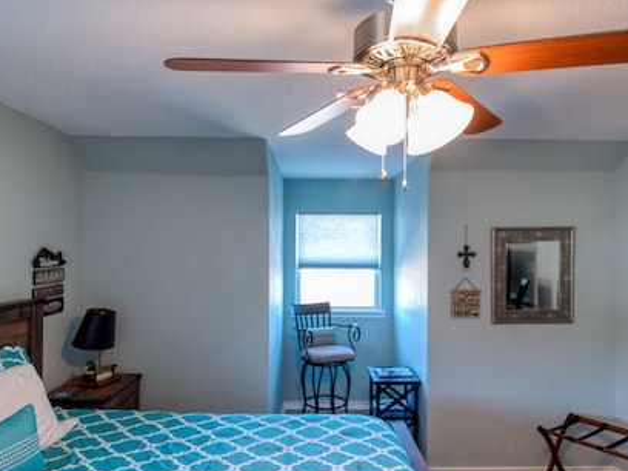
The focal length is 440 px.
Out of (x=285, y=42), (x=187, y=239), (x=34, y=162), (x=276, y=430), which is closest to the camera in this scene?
(x=285, y=42)

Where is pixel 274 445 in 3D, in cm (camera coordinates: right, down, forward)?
(-19, 103, 206)

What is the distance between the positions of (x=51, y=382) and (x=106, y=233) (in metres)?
1.13

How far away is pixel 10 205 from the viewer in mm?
2568

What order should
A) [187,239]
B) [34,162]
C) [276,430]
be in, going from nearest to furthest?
[276,430]
[34,162]
[187,239]

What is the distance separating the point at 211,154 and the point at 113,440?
6.54ft

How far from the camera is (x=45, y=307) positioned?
2814 mm

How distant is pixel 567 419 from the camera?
118 inches

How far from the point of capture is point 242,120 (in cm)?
276

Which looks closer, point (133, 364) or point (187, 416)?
point (187, 416)

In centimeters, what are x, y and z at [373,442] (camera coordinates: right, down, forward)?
(30, 104, 211)

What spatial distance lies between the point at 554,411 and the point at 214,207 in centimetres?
302

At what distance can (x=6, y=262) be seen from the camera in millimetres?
2534

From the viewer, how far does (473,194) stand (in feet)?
11.0

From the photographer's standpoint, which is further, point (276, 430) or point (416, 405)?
point (416, 405)

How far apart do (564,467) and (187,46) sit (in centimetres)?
375

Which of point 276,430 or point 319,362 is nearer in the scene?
point 276,430

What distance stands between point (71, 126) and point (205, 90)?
127cm

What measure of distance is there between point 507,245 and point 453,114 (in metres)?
2.36

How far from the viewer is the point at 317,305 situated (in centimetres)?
442

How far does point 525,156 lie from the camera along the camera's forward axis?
3291mm

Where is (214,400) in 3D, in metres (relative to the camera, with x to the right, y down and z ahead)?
(-0.77, 1.28, 3.28)

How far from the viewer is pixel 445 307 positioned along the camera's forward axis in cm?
330
